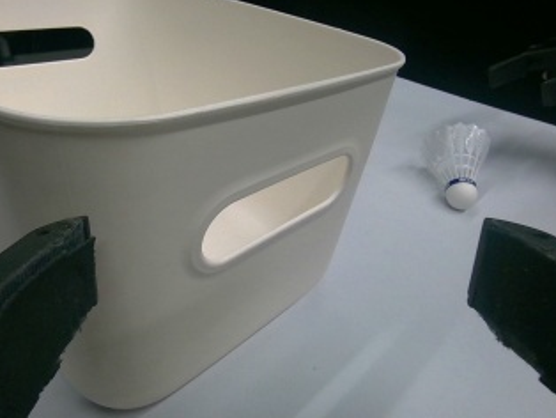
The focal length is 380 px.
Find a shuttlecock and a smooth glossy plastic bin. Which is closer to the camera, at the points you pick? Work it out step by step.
Shuttlecock: pixel (455, 147), depth ≈ 35.8 cm
Smooth glossy plastic bin: pixel (183, 130), depth ≈ 9.6 cm
Compare the depths: 9.6 < 35.8
Answer: smooth glossy plastic bin
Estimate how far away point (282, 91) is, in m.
0.114
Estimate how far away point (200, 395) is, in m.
0.186
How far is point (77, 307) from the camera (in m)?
0.078
